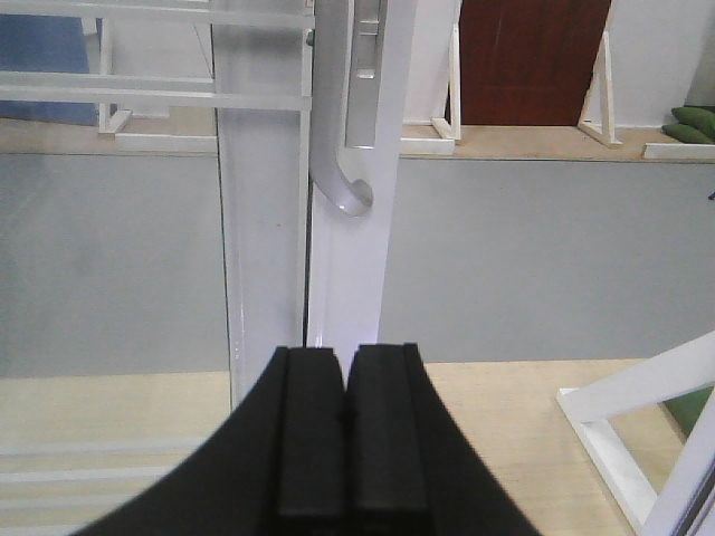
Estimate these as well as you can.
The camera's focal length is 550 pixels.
Prompt: Estimate the camera's range to the spot at pixel (303, 360). Report lengths in inches. Roughly is fine. Return JSON.
Response: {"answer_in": 4}

Prompt: how far apart the spot at pixel (472, 194) and the spot at pixel (652, 365)
Report lengths in inches. Roughly is fine. Return JSON.
Response: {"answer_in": 56}

Prompt: Let me check the distance from the spot at pixel (303, 360) to the spot at pixel (377, 268). Report lengths in inches. Roughly is fine. Return JSON.
Response: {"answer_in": 18}

Prompt: the spot at pixel (315, 357) vs the spot at pixel (652, 365), which is further away
Return JSON.
Response: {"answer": "spot at pixel (652, 365)"}

